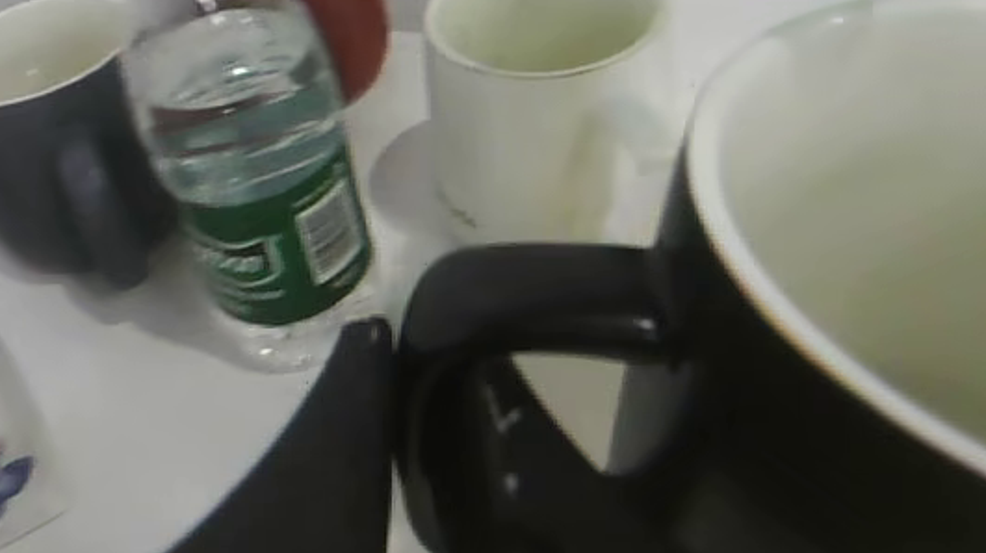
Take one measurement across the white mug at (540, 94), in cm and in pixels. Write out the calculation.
Real size: about 7.9 cm
Edges: (427, 96), (668, 93)
Size in pixels = sqrt((668 - 427)^2 + (96 - 93)^2) = 241 px
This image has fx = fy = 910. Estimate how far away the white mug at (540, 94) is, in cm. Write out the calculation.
Distance from the camera = focal length * real size / size in pixels = 910 * 7.9 / 241 = 29.8 cm
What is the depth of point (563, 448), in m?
0.087
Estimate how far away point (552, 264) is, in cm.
10.4
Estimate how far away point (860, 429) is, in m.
0.077
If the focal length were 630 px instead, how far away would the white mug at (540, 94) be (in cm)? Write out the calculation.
Distance from the camera = focal length * real size / size in pixels = 630 * 7.9 / 241 = 20.7 cm
